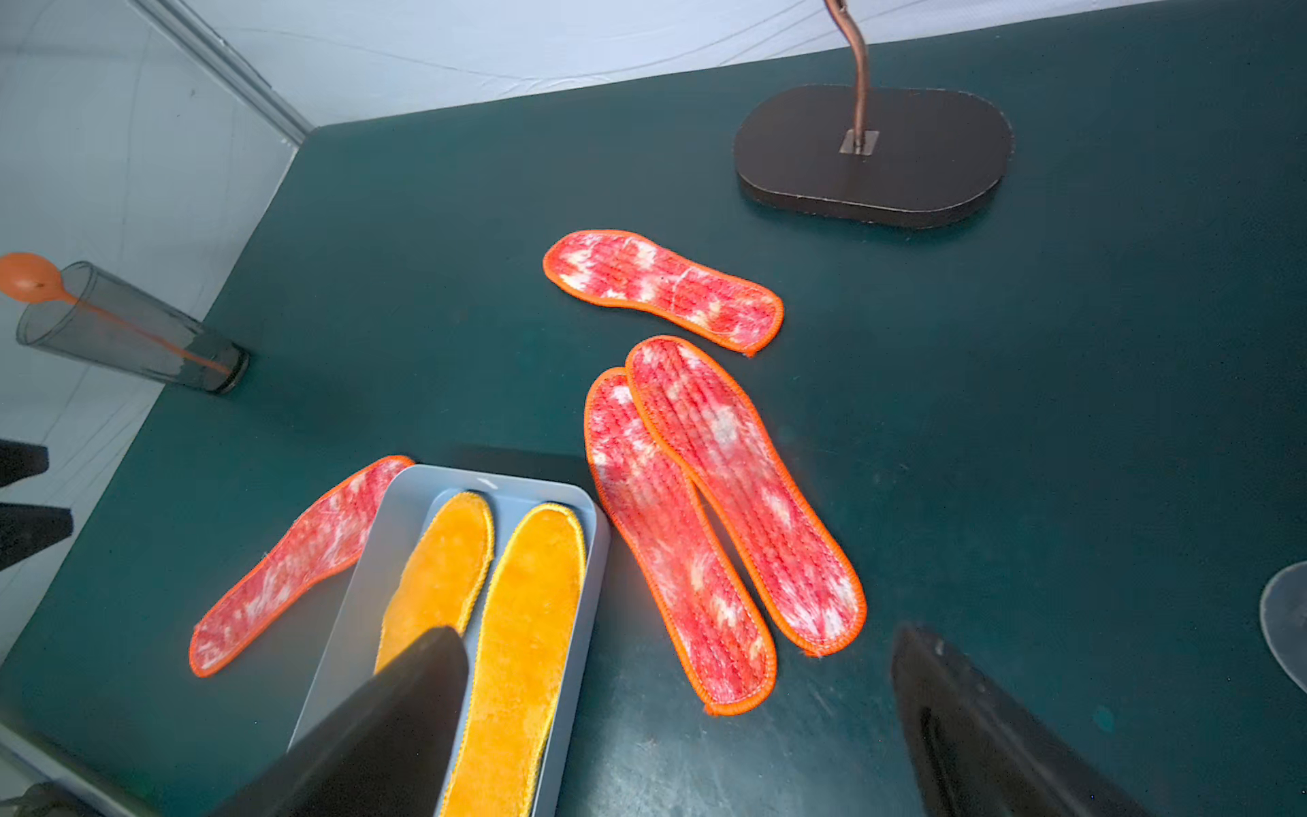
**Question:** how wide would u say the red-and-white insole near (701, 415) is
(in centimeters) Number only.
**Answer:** 5.5

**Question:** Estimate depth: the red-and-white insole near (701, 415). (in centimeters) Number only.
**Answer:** 34.8

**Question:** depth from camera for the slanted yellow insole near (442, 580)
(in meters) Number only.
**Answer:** 0.348

